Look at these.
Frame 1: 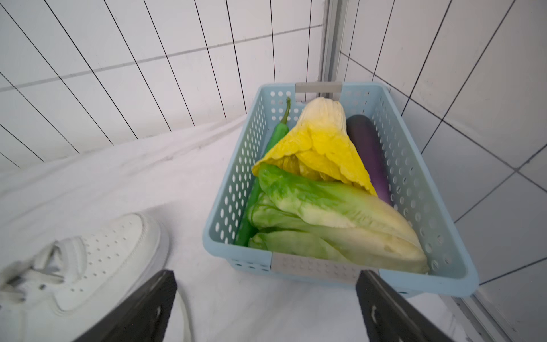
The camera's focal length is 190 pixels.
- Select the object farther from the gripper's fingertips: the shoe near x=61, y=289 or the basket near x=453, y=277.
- the shoe
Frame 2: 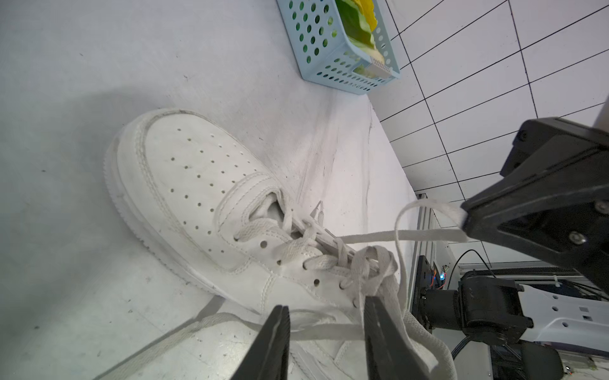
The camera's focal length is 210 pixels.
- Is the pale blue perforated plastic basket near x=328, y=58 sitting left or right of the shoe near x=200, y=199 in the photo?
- right
